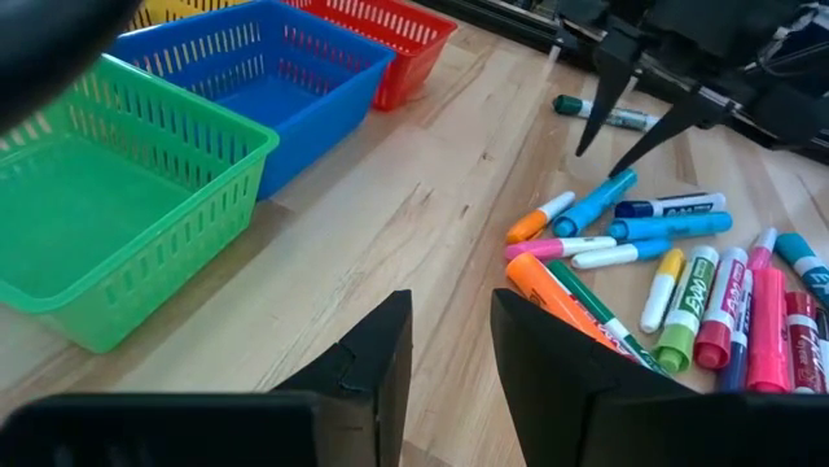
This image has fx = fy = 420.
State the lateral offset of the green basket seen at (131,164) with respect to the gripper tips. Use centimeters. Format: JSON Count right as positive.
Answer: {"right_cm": -16.8}
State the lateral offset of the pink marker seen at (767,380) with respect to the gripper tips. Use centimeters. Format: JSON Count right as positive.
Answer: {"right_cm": 17.2}
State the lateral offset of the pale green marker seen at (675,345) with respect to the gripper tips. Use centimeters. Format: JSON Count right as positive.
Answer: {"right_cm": 12.6}
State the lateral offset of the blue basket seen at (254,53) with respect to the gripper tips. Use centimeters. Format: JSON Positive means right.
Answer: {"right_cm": -13.6}
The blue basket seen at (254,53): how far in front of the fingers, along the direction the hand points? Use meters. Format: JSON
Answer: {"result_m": 0.251}
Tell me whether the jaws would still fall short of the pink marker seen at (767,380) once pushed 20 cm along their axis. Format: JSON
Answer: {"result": false}
